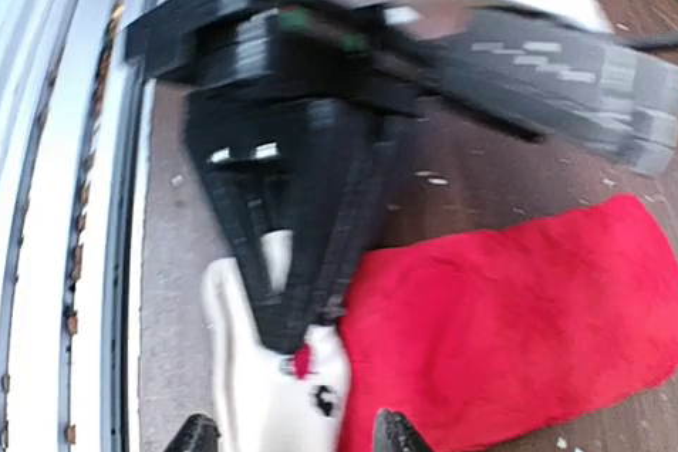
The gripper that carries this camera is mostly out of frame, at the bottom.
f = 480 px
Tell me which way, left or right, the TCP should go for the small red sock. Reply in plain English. Easy: right.
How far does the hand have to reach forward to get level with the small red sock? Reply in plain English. The small red sock: 2.3 inches.
